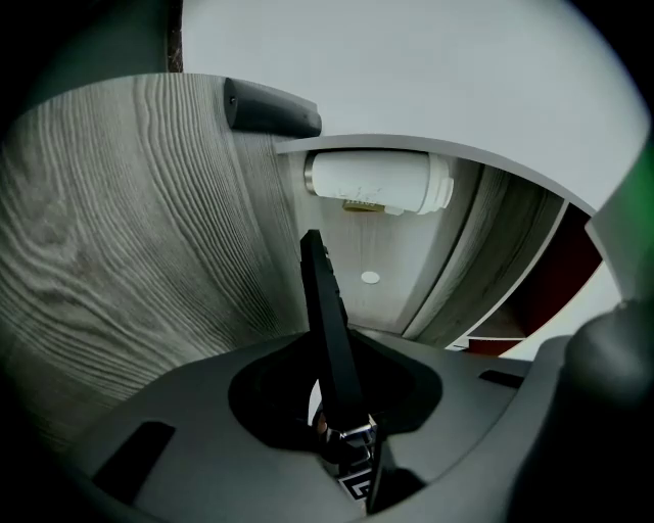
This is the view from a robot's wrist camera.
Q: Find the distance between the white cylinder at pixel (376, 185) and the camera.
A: 17.8cm
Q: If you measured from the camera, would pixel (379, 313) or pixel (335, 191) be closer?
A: pixel (335, 191)
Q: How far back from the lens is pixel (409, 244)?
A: 30.0cm
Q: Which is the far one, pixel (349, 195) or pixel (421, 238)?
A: pixel (421, 238)
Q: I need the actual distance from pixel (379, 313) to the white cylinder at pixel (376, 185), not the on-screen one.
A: 42.8cm
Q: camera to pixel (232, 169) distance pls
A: 10.0cm
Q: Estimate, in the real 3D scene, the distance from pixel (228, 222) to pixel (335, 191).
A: 15.0cm
